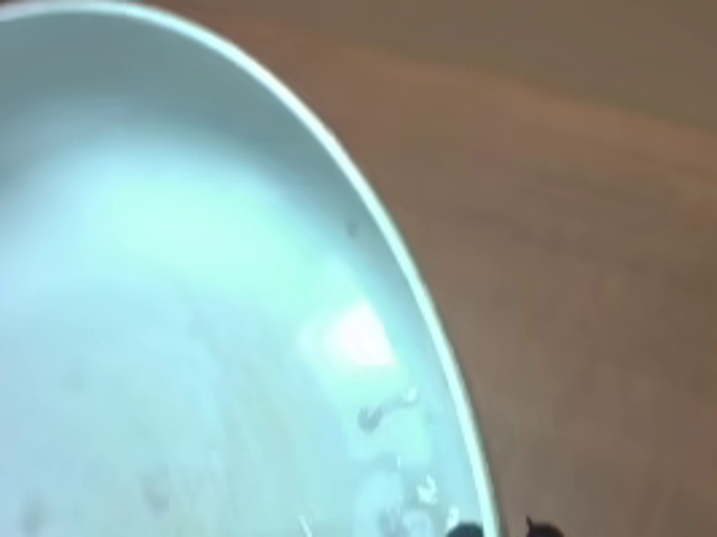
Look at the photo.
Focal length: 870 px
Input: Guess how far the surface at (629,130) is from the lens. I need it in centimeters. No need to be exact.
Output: Somewhere near 41 cm.
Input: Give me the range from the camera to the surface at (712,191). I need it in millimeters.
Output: That's 368 mm.
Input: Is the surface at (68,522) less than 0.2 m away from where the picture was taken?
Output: Yes.
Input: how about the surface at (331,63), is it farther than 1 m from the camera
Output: No.
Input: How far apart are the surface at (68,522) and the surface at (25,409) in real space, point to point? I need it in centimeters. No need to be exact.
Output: Estimated: 2 cm.
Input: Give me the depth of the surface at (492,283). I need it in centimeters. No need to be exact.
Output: Its depth is about 37 cm.
